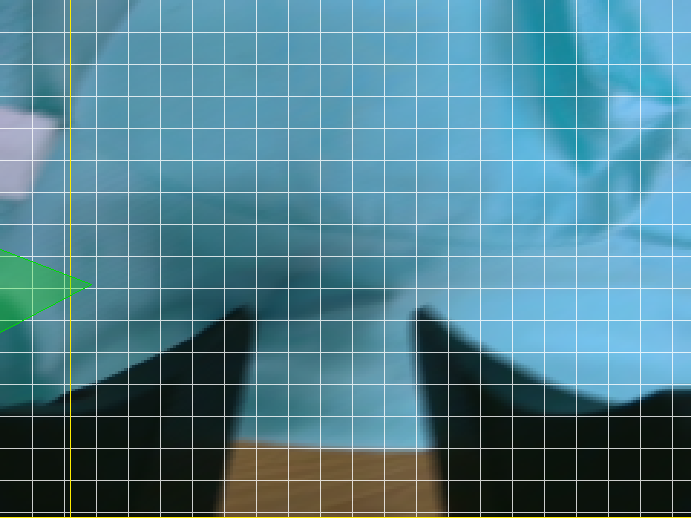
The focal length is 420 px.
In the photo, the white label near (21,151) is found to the left of the gripper.
